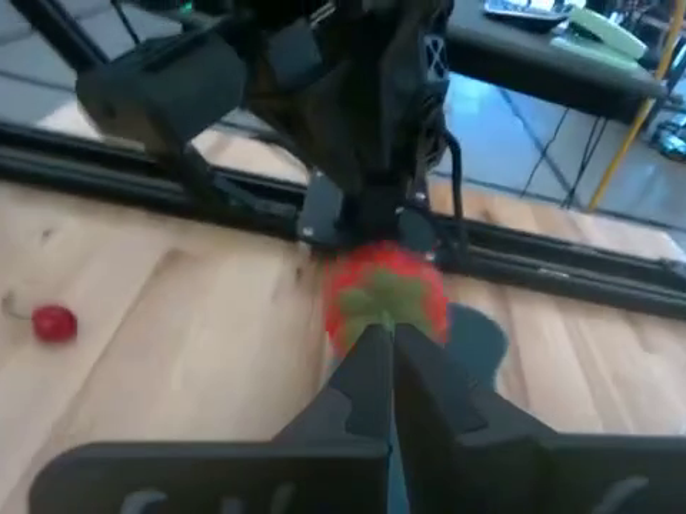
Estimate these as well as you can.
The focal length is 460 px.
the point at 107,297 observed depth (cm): 32.7
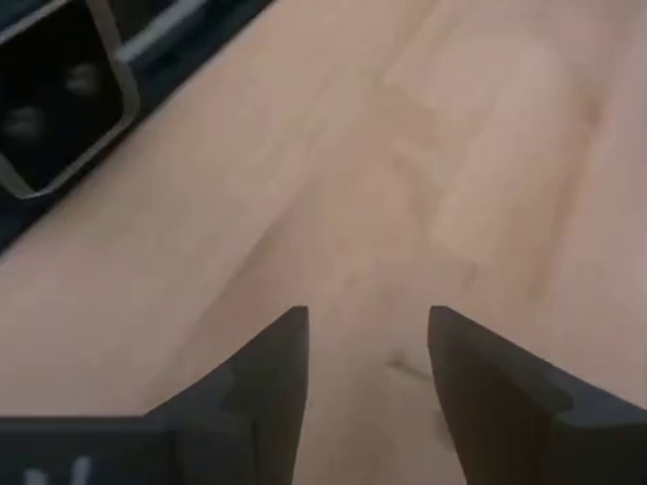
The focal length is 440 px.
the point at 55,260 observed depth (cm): 12.6
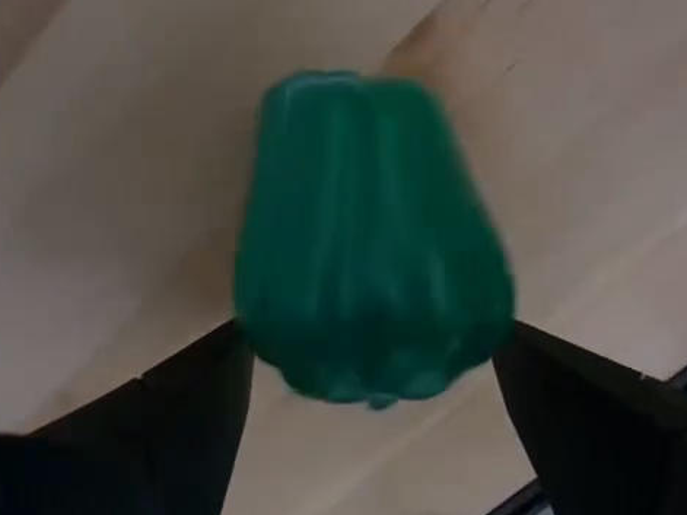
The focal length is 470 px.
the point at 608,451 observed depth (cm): 7.0
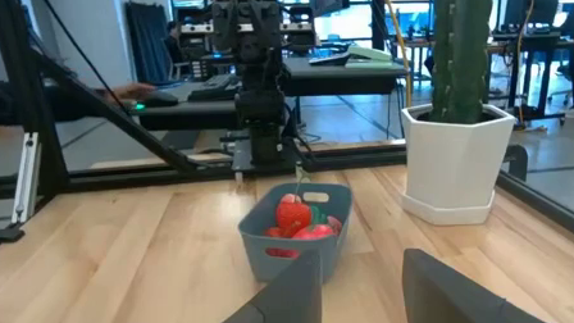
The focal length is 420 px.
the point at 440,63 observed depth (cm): 51.1
